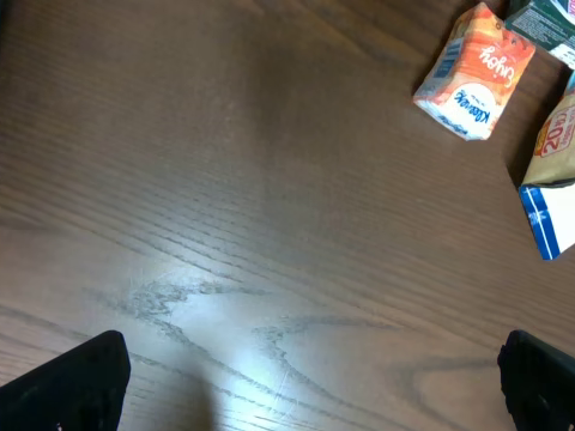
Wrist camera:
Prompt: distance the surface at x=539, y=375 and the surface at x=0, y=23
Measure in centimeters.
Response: 31.8 cm

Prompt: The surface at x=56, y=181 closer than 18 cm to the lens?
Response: No

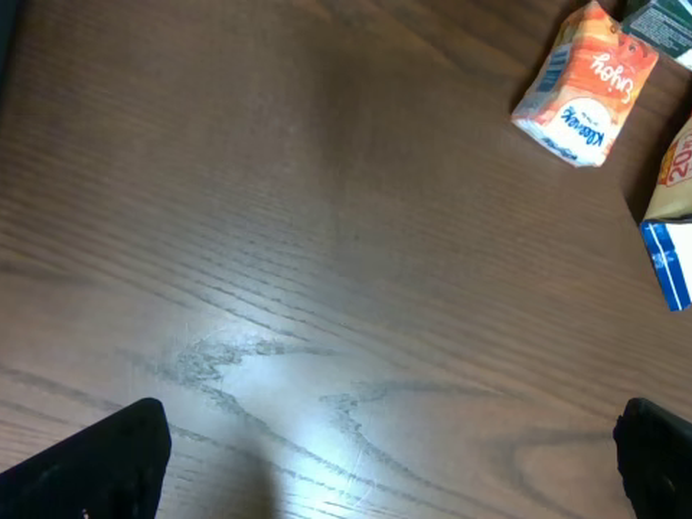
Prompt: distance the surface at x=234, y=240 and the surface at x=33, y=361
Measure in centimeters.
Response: 13.0 cm

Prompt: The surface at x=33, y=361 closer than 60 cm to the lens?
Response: Yes

